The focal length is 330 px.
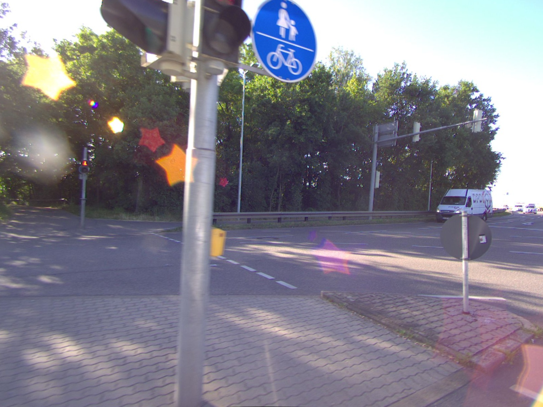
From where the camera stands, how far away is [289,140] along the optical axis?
21.4 meters

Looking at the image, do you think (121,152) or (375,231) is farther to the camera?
(121,152)

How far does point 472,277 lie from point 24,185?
54.8 metres

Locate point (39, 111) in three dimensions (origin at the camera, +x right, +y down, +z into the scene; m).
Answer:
(-12.87, -4.91, 18.40)

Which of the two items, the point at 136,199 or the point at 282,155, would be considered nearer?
the point at 136,199

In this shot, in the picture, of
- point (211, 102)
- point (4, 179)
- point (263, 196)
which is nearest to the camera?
point (211, 102)

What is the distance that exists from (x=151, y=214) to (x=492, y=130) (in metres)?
33.9

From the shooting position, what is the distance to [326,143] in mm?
28946

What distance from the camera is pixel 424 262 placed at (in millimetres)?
8066

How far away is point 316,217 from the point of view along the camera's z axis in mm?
20644

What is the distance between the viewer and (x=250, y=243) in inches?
407

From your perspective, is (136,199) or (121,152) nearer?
(121,152)

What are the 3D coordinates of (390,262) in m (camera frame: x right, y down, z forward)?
(2.83, 1.35, 7.95)

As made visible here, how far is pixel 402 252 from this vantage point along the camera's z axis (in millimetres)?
9349

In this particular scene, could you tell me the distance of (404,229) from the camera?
16.3 m

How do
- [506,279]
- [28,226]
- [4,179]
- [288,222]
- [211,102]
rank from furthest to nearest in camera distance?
[4,179], [288,222], [28,226], [506,279], [211,102]

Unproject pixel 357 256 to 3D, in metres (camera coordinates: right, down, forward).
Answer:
(2.20, 1.32, 8.58)

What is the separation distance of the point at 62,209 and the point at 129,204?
198 inches

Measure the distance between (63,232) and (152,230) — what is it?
312 cm

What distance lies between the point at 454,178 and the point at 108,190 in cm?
3791

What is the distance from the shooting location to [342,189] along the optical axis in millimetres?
29662

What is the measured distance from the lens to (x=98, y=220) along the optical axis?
1616 cm

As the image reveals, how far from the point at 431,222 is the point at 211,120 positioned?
23169mm
